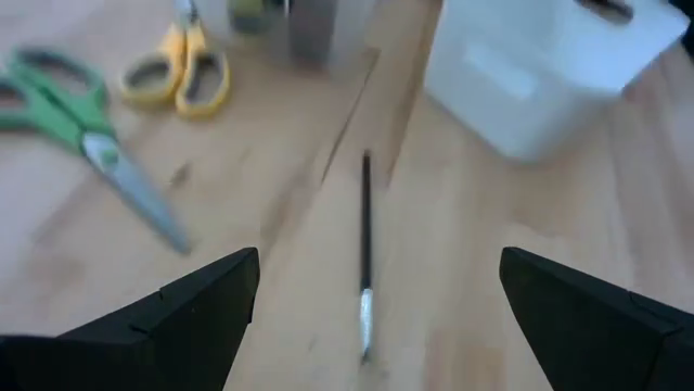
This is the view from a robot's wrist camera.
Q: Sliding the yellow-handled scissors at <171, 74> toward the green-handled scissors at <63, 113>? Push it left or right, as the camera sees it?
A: left
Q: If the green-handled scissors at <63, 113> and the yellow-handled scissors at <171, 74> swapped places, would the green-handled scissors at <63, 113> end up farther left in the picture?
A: no
